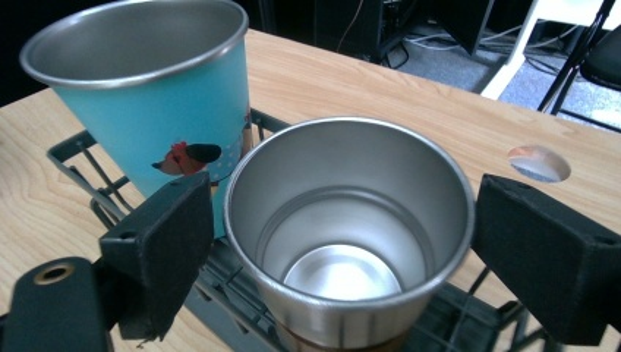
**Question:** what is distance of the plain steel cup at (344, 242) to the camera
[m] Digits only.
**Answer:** 0.147

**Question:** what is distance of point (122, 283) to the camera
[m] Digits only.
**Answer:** 0.061

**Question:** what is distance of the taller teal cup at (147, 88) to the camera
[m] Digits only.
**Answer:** 0.106

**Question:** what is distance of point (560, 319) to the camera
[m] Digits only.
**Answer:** 0.063

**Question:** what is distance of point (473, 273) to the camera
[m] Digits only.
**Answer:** 0.216

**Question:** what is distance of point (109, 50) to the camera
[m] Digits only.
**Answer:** 0.153

